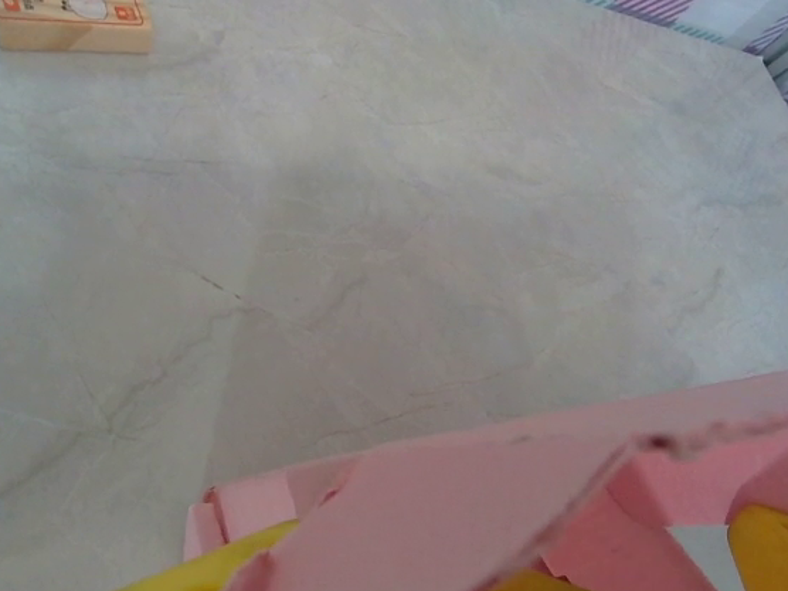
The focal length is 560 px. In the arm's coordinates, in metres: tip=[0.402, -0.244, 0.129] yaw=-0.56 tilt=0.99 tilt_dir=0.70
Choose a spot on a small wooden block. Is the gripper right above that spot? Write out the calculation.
Small wooden block: pixel (27, 24)
Spot straight below the gripper: (201, 587)
Offset right in the picture ≈ -0.093 m
Offset up in the picture ≈ 0.199 m
Picture right, in the arm's axes = (cos(yaw), sin(yaw)) = (cos(-0.56), sin(-0.56)) = (0.847, -0.531)
Picture up, in the arm's axes = (-sin(yaw), cos(yaw)) = (0.531, 0.847)
Move = offset right * picture right + offset up * picture up = -0.093 * (0.847, -0.531) + 0.199 * (0.531, 0.847) = (0.027, 0.218) m
Target = tip + move = (0.402, -0.244) + (0.027, 0.218) = (0.429, -0.026) m
Length of the move = sqrt(0.027^2 + 0.218^2) = 0.220 m
Lined up (within 0.02 m)? 0.220 >= 0.02, so no
